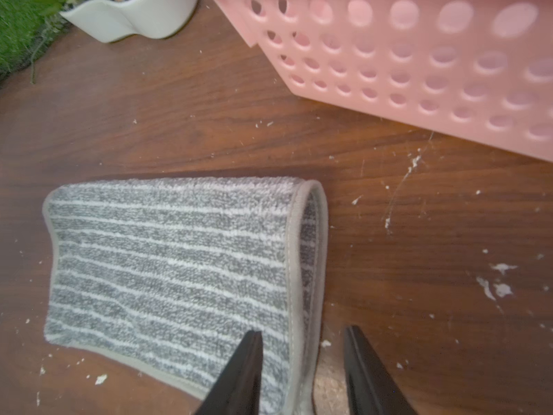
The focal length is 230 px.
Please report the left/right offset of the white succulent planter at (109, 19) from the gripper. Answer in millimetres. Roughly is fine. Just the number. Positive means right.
-178

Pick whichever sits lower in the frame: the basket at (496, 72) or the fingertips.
the fingertips

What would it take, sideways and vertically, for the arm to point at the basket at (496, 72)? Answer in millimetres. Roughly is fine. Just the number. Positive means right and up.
67, 91

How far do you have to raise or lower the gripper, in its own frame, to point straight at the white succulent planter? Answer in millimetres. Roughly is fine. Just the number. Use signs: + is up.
140

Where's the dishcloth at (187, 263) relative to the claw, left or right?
left

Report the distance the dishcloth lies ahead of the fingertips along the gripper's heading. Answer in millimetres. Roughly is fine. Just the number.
67

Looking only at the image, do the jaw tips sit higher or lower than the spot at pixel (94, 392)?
higher

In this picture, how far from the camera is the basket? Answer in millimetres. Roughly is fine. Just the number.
77

